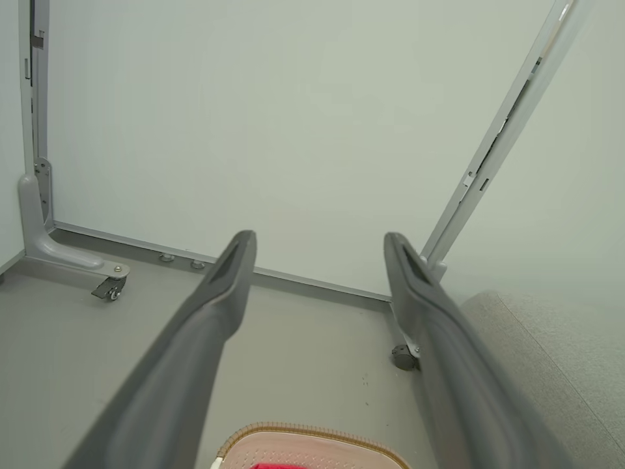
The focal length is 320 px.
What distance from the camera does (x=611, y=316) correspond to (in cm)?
64.1

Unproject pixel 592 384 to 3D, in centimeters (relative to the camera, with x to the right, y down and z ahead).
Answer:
(41.4, 22.2, 46.0)

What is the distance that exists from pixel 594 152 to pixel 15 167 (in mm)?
1289

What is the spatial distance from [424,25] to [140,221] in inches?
30.61

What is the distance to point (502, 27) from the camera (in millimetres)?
636

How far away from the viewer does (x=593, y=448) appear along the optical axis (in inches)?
15.78

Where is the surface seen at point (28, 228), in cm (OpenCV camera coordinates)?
(-58.3, -1.2, 63.2)

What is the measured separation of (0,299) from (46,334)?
0.143m

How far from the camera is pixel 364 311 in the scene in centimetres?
99.4

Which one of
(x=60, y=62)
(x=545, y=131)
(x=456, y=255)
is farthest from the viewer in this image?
(x=456, y=255)

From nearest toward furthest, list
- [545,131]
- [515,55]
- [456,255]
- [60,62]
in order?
[60,62]
[515,55]
[545,131]
[456,255]

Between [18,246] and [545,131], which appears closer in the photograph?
[18,246]

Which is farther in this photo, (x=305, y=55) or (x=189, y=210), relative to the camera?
(x=189, y=210)

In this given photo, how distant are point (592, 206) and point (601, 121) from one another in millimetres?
240

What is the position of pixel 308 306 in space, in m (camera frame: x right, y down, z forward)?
(-0.011, 0.207, 0.929)

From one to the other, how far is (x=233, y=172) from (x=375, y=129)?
34.2cm

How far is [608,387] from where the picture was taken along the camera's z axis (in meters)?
0.453

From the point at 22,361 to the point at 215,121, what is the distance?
0.585 meters

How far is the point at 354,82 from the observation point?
66.7cm

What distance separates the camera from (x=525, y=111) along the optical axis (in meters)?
0.726

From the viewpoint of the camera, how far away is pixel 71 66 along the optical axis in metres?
0.604

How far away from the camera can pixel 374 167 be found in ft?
2.515

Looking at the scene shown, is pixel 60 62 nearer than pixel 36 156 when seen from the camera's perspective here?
Yes
